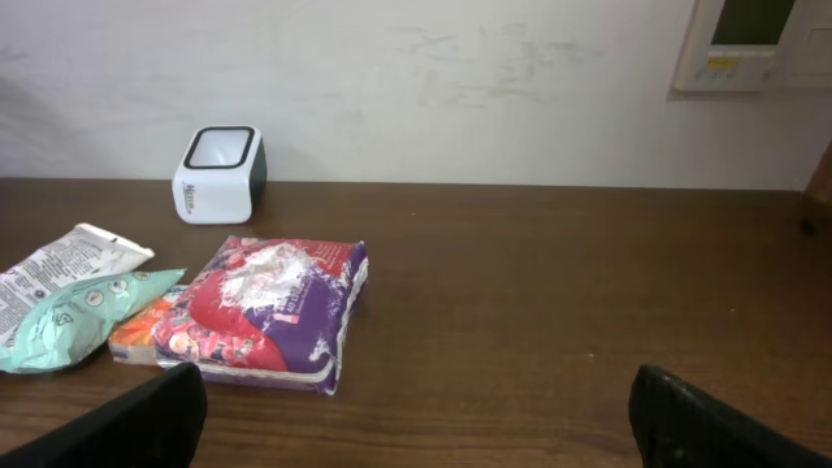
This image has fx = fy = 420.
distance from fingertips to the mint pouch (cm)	30.7
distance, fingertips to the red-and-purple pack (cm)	20.9
